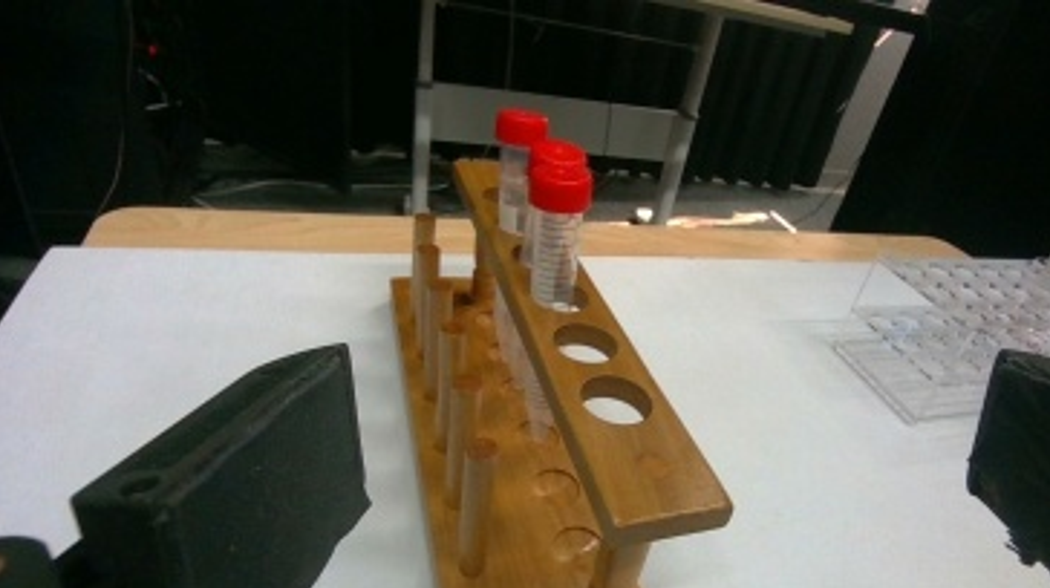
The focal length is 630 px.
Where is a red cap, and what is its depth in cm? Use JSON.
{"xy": [561, 183], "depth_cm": 20.3}
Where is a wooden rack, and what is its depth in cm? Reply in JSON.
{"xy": [552, 508], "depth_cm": 24.3}
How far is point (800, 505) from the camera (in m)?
0.294
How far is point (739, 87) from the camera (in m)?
2.322
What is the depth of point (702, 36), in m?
1.670
